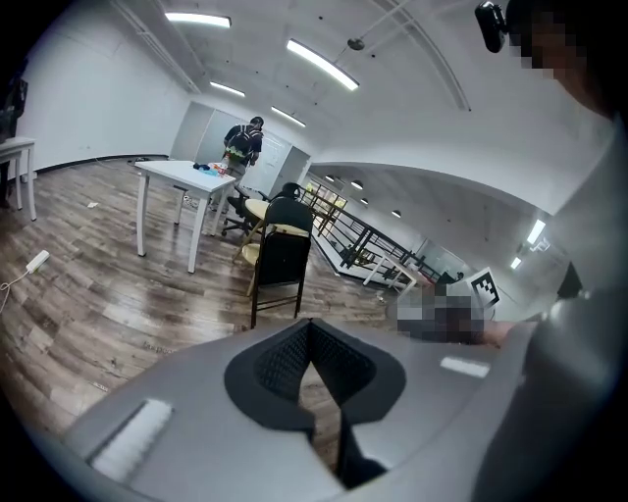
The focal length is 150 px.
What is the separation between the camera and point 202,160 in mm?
4150

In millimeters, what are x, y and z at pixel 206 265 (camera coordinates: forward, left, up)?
(1243, 975, -163)

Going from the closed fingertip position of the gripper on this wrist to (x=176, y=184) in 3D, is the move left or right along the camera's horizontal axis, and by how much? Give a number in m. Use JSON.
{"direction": "left", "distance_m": 0.869}

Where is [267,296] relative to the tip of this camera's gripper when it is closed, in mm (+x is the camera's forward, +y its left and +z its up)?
(1221, 399, -405)

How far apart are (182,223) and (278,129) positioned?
5.02 meters

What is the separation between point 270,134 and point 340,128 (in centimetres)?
254.0

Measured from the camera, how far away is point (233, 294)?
3.753 feet

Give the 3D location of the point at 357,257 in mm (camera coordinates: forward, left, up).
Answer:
(2759, -938, -178)

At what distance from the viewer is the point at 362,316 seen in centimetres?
179.8

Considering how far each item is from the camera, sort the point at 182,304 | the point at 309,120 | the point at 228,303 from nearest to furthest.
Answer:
1. the point at 182,304
2. the point at 228,303
3. the point at 309,120

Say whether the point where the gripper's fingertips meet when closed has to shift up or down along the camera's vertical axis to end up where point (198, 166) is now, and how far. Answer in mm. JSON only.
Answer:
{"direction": "up", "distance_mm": 788}

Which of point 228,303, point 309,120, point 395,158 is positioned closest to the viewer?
point 228,303

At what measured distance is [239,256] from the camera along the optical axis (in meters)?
1.64

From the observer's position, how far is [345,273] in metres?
2.64

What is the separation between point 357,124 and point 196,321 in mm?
5358

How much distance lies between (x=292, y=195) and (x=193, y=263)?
1272 millimetres

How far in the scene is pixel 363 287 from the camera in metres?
2.63

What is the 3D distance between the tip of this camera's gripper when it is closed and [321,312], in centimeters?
153.9

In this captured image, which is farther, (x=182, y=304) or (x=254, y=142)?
(x=254, y=142)

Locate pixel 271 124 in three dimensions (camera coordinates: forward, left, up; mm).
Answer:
(4322, 1352, 4493)

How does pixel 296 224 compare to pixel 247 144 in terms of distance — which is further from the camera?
pixel 247 144

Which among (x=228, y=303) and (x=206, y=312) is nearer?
(x=206, y=312)

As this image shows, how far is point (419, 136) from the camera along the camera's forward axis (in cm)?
178.0

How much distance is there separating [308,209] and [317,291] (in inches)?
42.94

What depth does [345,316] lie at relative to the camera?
1.64 meters

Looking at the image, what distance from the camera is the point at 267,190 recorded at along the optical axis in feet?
18.59

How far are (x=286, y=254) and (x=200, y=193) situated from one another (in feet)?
2.37
